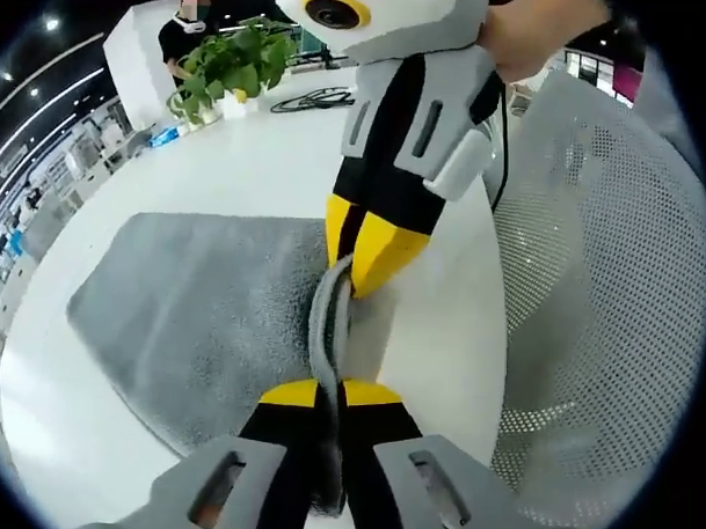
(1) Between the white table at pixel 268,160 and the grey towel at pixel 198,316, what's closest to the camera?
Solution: the grey towel
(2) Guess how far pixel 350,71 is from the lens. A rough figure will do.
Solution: about 1033 mm
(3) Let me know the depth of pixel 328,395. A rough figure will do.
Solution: about 101 mm
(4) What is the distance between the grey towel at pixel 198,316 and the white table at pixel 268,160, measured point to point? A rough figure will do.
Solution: about 244 mm
